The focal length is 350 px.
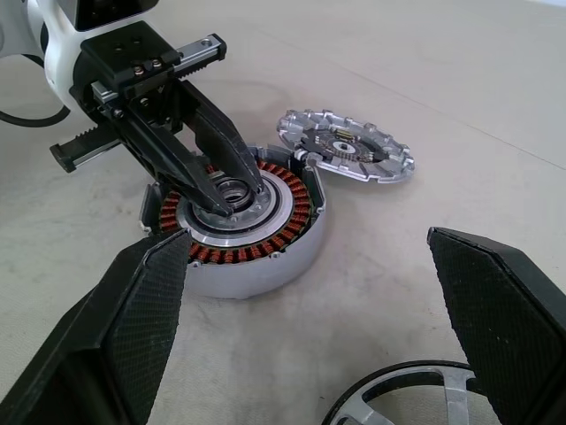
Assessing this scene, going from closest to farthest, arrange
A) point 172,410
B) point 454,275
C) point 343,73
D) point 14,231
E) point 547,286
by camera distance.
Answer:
point 547,286 → point 454,275 → point 172,410 → point 14,231 → point 343,73

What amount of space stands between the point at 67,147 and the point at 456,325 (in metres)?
0.188

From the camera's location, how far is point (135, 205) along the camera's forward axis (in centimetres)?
20.6

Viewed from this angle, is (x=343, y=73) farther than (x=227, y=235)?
Yes

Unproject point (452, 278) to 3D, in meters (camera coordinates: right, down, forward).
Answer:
(0.044, 0.017, 0.089)

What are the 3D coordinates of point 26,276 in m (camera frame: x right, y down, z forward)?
(-0.129, 0.033, 0.178)

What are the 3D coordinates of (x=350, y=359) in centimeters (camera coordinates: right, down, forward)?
(3.0, 6.2, 14.7)

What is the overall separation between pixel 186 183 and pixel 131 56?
63 millimetres

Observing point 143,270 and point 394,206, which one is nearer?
point 143,270

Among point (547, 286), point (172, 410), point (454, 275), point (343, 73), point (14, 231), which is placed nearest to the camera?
point (547, 286)

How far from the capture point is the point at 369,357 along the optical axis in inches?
5.81

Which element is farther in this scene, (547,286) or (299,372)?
(299,372)

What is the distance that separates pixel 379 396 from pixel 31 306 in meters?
0.162

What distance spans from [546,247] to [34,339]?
0.255 m

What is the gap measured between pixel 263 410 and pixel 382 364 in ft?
0.169

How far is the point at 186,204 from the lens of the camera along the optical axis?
0.177 metres

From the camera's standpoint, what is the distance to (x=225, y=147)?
0.182 m

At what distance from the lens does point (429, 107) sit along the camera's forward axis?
11.25 inches

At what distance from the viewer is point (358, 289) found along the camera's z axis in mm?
172

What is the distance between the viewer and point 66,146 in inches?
7.01

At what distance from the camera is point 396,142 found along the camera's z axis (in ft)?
0.844

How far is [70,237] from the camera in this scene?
195 millimetres

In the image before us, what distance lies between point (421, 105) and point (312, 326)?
0.216 meters
